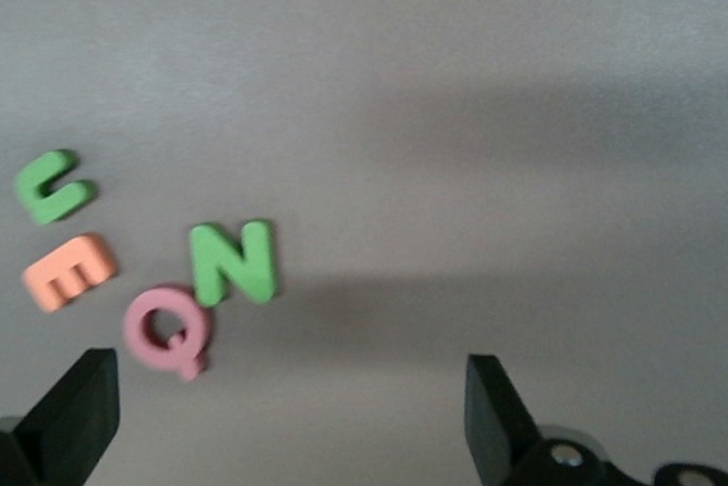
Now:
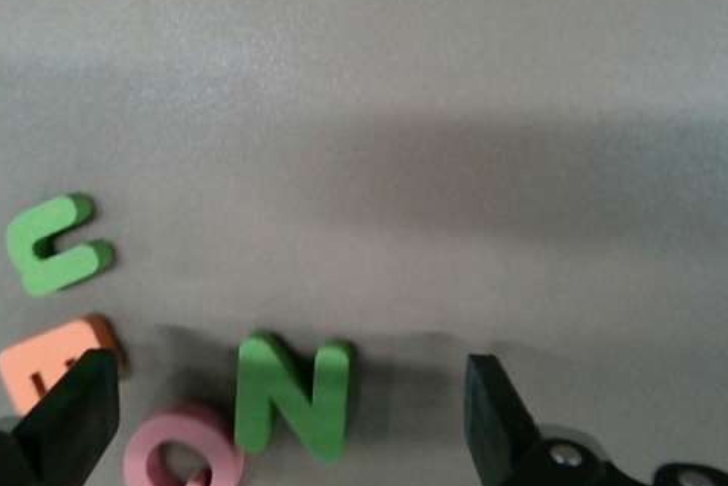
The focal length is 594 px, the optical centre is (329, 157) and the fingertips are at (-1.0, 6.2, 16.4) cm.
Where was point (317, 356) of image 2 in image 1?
[244, 229]
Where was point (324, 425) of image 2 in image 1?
[256, 276]
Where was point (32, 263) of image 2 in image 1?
[36, 202]
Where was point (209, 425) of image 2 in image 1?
[182, 294]
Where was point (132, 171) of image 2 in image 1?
[99, 128]
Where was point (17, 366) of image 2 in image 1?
[37, 278]
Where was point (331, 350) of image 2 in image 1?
[254, 224]
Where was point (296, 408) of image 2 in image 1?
[236, 269]
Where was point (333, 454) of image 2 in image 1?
[266, 294]
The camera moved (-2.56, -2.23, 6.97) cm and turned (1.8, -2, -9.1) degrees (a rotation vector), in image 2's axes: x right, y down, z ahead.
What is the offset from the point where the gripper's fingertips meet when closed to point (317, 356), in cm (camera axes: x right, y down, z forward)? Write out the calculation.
In image 1: (244, 229)
Lens distortion: small
Without the rotation = (244, 229) rotated by (-1.8, 2, 9.1) degrees = (253, 235)
Parallax in y = 235 − 356 = -121 px
Pixels from centre = 235 − 157 = 78 px
Depth = (focal length × move down − pixels from centre × move ahead) / parallax = (594 × (-2.23) − 78 × 6.97) / (-121) = (-1324.62 − 543.66) / (-121) = -1868.28 / (-121) = 15.4 cm
Right of the camera = (x − centre x) × depth / focal length = (317 − 329) × 15.4 / 594 = -0.3 cm
Down from the camera = (y − centre y) × depth / focal length = (356 − 157) × 15.4 / 594 = 5.2 cm
Offset = (right, down, depth) − fingertips = (-0.3, 5.2, 15.4) − (-1.0, 6.2, 16.4) = (0.7, -1.0, -1.0) cm
Between the fingers? maybe
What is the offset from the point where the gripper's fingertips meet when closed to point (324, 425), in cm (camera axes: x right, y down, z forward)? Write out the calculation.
In image 1: (256, 276)
Lens distortion: small
Without the rotation = (256, 276) rotated by (-1.8, 2, 9.1) degrees = (257, 283)
Parallax in y = 283 − 425 = -142 px
Pixels from centre = 283 − 157 = 126 px
Depth = (focal length × move down − pixels from centre × move ahead) / parallax = (594 × (-2.23) − 126 × 6.97) / (-142) = (-1324.62 − 878.22) / (-142) = -2202.84 / (-142) = 15.5 cm
Right of the camera = (x − centre x) × depth / focal length = (324 − 329) × 15.5 / 594 = -0.1 cm
Down from the camera = (y − centre y) × depth / focal length = (425 − 157) × 15.5 / 594 = 7.0 cm
Offset = (right, down, depth) − fingertips = (-0.1, 7.0, 15.5) − (-1.0, 6.2, 16.4) = (0.9, 0.8, -0.9) cm
Between the fingers? yes
